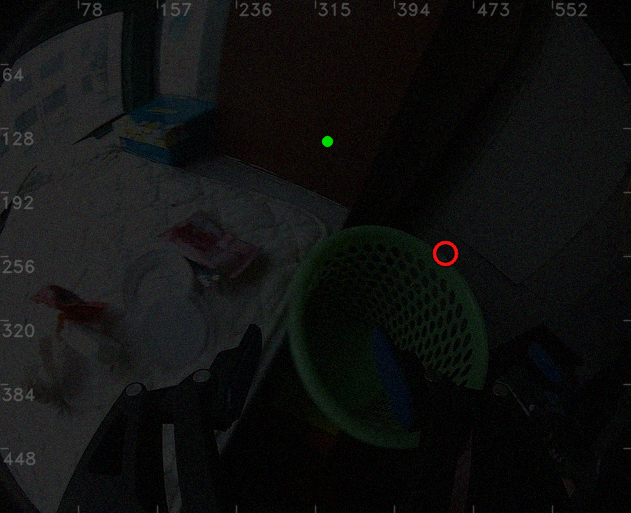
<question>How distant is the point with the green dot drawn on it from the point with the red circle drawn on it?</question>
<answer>Roughly 50.0 cm.</answer>
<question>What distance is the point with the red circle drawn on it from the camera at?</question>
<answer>It's 64.0 cm away.</answer>
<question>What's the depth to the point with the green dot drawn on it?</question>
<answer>It's 32.6 cm away.</answer>
